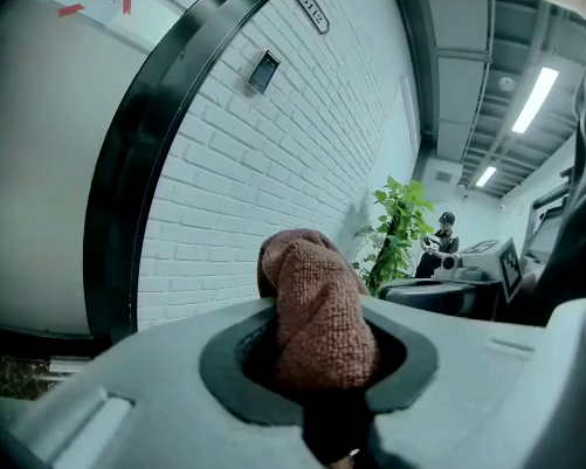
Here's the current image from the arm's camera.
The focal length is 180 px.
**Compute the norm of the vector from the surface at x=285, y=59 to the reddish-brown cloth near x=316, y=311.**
Approx. 82 centimetres.

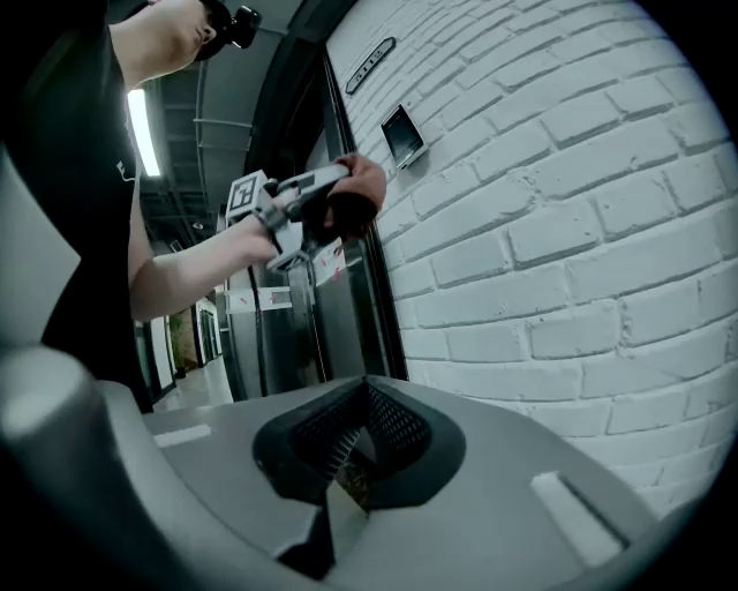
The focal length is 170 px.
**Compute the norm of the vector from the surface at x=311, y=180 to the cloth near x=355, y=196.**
Approx. 7 centimetres.

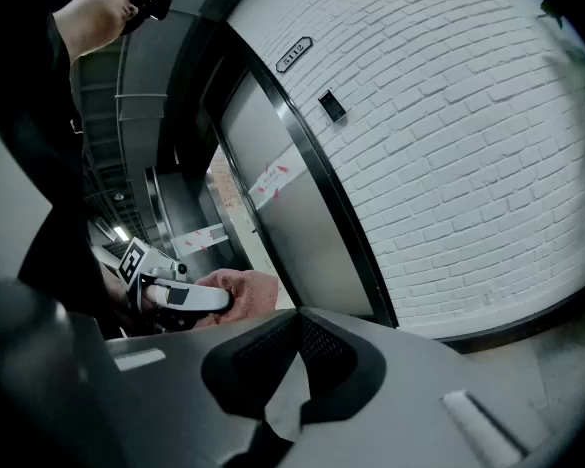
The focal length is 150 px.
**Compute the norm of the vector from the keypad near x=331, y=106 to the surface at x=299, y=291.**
Approx. 138 centimetres.

